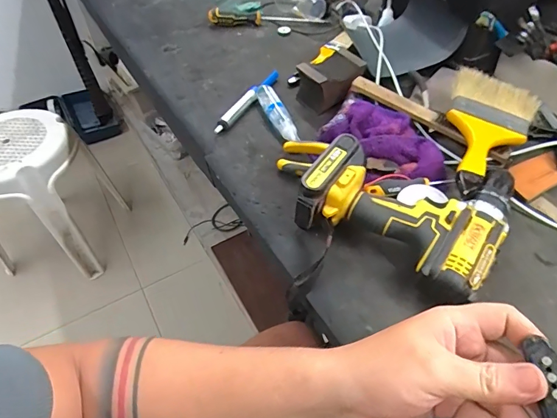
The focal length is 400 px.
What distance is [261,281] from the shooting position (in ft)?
3.829

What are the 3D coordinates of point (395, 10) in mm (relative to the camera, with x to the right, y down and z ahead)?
(218, -370, 742)

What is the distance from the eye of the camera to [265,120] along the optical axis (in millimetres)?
621

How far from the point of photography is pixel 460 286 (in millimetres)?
369

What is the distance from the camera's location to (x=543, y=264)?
1.421 feet

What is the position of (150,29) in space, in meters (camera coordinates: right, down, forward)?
(-0.270, -0.379, 0.846)

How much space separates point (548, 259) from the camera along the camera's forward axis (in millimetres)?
439

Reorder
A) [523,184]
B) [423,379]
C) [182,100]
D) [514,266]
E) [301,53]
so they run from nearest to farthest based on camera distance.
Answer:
[423,379] → [514,266] → [523,184] → [182,100] → [301,53]

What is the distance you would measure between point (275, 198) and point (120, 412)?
0.937 feet

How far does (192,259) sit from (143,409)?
1056 mm

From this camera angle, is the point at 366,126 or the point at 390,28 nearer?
the point at 366,126

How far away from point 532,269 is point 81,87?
1973 mm

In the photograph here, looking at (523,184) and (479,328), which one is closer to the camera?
(479,328)

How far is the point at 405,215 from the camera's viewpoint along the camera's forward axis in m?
0.422

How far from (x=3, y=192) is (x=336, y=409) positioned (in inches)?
42.13

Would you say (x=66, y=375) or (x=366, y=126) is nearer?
(x=66, y=375)

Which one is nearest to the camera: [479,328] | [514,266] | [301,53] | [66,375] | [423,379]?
[423,379]

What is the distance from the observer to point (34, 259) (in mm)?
1485

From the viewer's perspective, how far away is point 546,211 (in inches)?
19.06

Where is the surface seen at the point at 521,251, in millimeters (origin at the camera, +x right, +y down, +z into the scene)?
(268, 47, 438)

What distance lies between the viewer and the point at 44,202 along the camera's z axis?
1079 millimetres

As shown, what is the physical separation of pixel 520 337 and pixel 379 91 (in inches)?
16.31

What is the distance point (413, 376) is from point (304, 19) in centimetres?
78.0
